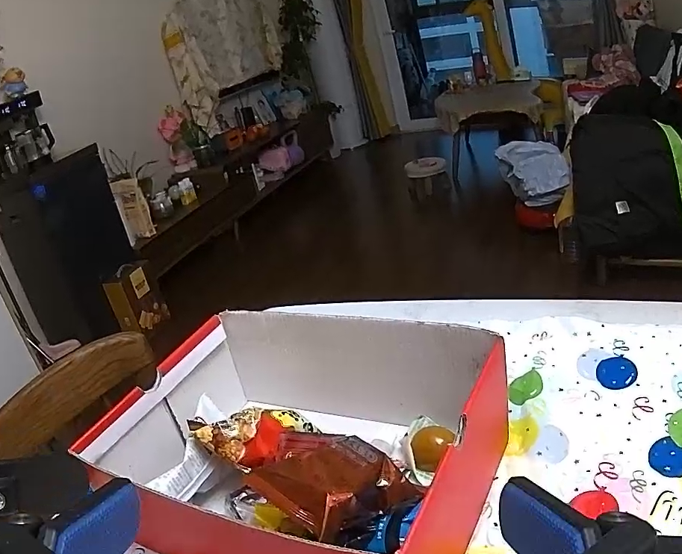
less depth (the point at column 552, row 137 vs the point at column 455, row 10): the point at column 552, row 137
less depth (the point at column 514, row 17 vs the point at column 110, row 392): the point at column 110, row 392
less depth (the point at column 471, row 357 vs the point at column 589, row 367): the point at column 471, row 357
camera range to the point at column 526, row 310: 60.7 cm
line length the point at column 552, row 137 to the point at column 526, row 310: 313.5 cm
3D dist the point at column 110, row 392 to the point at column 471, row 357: 54.4 cm
